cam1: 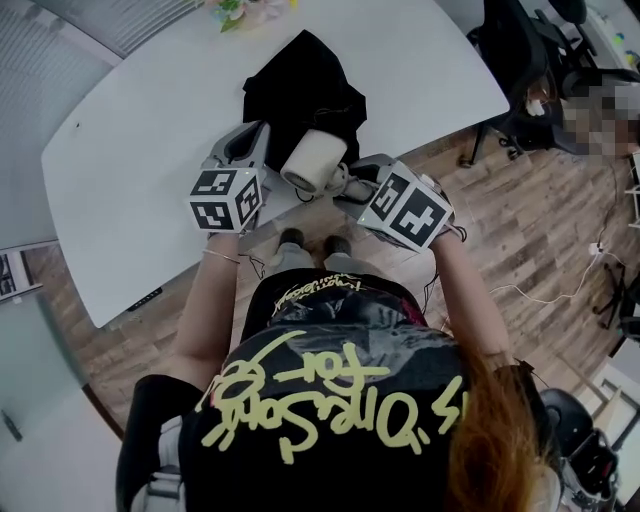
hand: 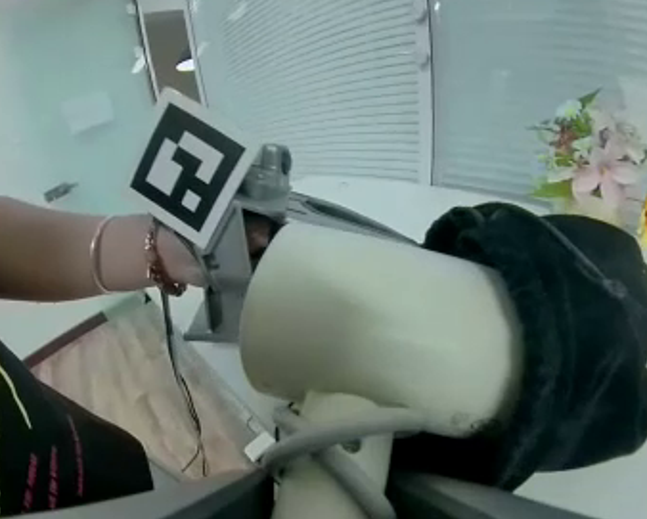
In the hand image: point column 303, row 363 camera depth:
8.1 centimetres
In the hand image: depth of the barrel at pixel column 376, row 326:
7.6 centimetres
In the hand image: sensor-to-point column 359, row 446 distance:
6.8 centimetres
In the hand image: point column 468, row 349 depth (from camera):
7.2 centimetres
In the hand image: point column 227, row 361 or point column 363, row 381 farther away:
point column 227, row 361
